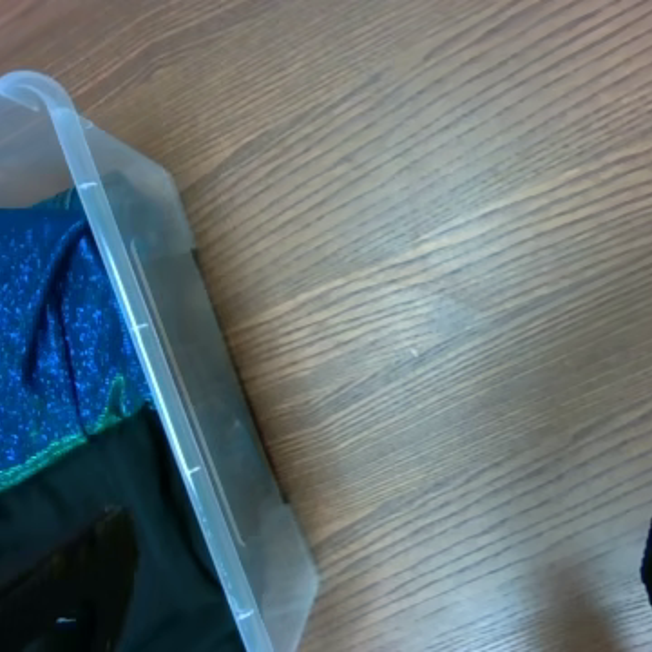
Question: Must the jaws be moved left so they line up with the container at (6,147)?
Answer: yes

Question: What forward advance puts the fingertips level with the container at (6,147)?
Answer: Along the tool axis, the container at (6,147) sits beyond the tool tip by 11.9 inches.

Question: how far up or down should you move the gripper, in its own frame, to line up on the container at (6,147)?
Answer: Viewed through the wrist-mounted camera, the container at (6,147) is displaced vertically from the gripper's boresight by 0.8 inches up.

